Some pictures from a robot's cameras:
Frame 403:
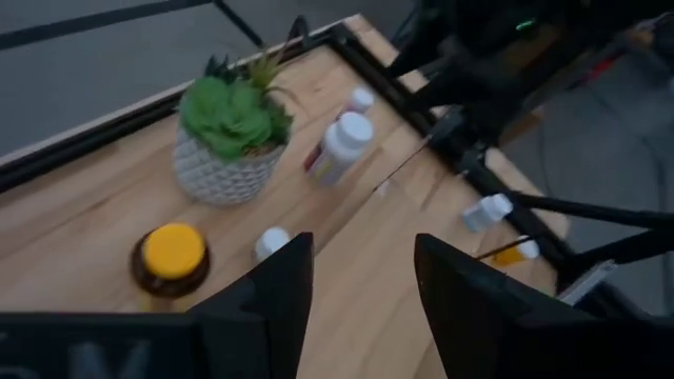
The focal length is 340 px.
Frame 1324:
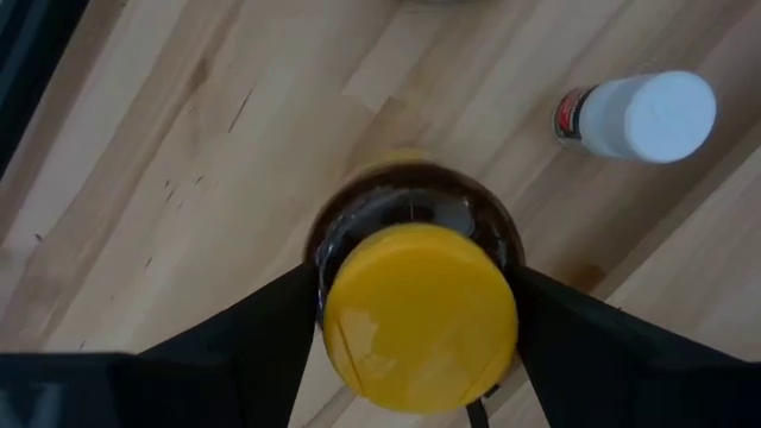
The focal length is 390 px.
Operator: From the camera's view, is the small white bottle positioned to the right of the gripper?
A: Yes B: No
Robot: A
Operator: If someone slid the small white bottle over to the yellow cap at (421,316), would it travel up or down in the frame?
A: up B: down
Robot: B
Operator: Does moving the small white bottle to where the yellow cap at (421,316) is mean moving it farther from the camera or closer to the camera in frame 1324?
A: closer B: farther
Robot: A
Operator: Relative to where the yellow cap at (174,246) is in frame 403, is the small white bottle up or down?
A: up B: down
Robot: A
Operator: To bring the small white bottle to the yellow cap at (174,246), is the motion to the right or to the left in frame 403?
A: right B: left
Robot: B
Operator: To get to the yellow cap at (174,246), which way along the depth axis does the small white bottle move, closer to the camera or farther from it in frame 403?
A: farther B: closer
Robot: B
